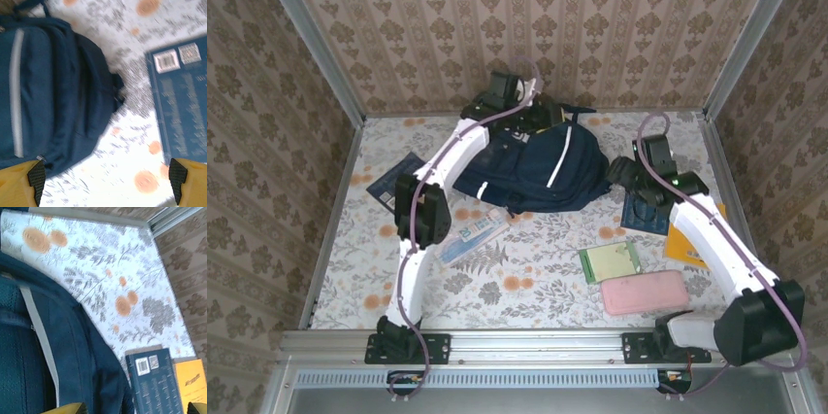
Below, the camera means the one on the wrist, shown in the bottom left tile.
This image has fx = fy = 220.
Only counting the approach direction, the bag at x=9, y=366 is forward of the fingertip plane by 9.1 centimetres.
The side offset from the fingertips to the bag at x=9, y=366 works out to 11.3 centimetres left.
